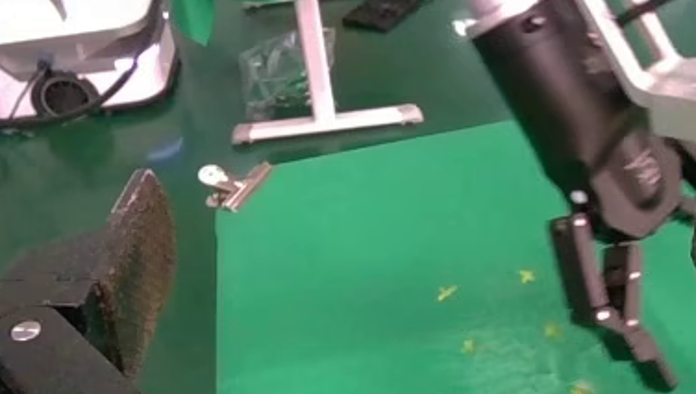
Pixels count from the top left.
Question: how far apart the surface at (361, 356) and the surface at (530, 333)
Answer: ~0.12 meters

Question: The surface at (178, 134) or the surface at (467, 389), which one's closer?
Answer: the surface at (467, 389)

Question: Estimate the camera's range to the surface at (374, 63).
Answer: ~2.27 meters

Question: closer to camera: the surface at (515, 393) or the surface at (310, 261)?
Answer: the surface at (515, 393)

Question: Estimate the camera's range to the surface at (361, 356).
Answer: ~0.60 meters

Question: Judging from the image, how far is the surface at (310, 261) from the surface at (374, 63)?
Answer: ~1.65 meters

Question: Distance, the surface at (467, 389) to the surface at (515, 393)?
Answer: ~0.03 meters

Question: Quick one: depth of the surface at (530, 333)?
Answer: ~0.59 meters

